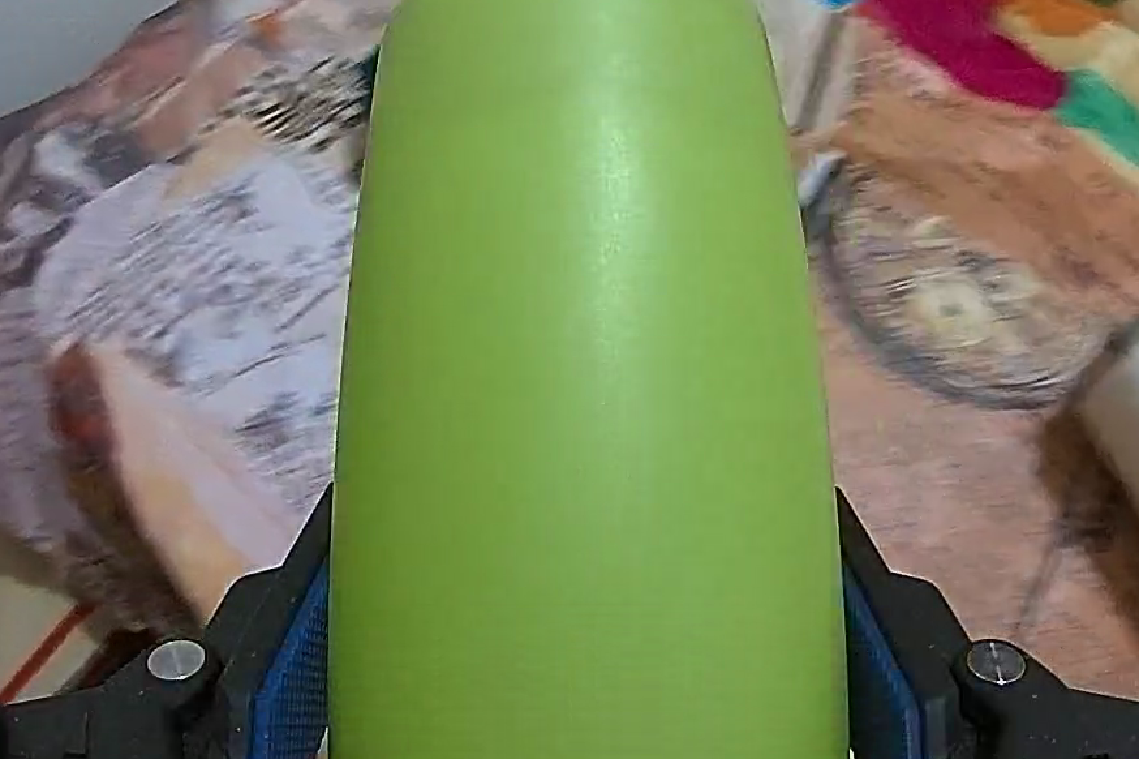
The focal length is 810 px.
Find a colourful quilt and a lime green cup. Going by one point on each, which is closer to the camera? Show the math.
Colourful quilt: pixel (1008, 42), depth ≈ 53.4 cm
Lime green cup: pixel (588, 625), depth ≈ 7.0 cm
Depths: 7.0 < 53.4
Answer: lime green cup
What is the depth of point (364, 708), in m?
0.075
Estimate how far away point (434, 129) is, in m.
0.093
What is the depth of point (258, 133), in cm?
47.7
